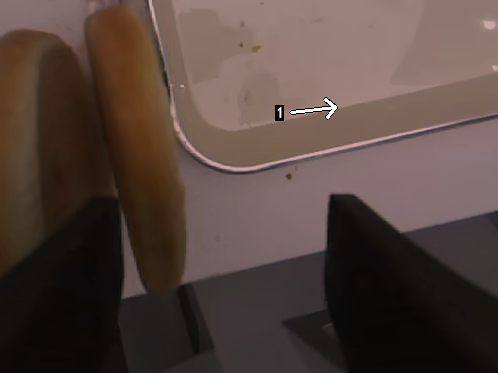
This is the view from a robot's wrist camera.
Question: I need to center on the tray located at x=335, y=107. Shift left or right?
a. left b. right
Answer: b.

